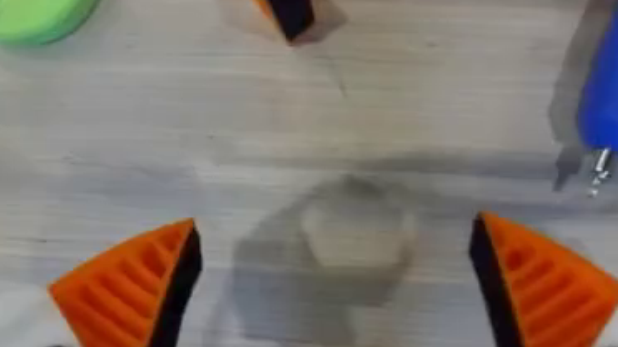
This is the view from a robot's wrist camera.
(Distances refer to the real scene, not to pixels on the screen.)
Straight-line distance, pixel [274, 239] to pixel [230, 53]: 103 mm.
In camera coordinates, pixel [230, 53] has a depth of 330 mm.
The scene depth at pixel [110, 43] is 334 mm.
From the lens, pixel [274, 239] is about 326 mm away.
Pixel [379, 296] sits 321 mm from the camera.
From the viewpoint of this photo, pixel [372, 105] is 324 mm away.
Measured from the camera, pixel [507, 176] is 318 mm away.
